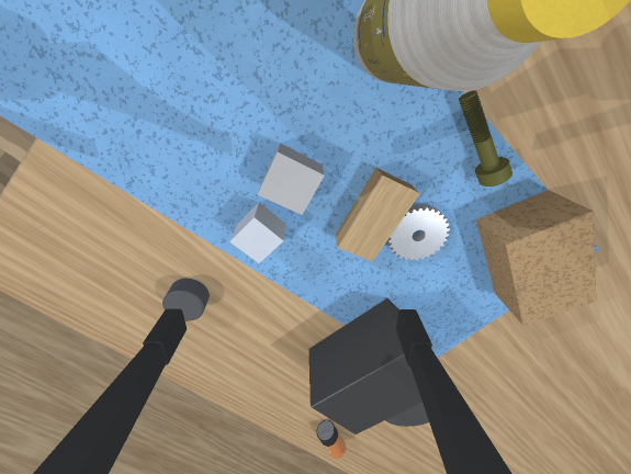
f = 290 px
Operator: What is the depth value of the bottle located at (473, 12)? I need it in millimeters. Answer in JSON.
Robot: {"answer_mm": 82}
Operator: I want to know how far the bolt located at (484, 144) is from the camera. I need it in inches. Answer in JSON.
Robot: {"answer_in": 8}
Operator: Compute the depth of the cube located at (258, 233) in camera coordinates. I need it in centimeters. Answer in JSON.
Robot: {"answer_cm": 22}
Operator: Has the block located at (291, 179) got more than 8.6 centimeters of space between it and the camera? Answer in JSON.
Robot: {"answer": true}
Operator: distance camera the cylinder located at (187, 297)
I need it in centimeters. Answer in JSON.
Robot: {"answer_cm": 26}
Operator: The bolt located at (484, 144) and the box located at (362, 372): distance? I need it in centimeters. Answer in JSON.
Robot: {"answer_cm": 21}
